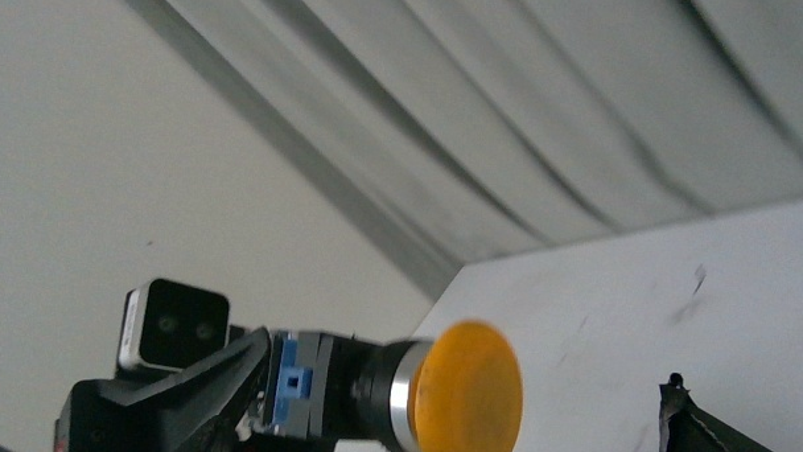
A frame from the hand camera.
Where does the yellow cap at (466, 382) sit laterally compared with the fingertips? Around 1.2 centimeters to the right.
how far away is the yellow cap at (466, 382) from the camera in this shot Somewhere near 12.0 centimeters.
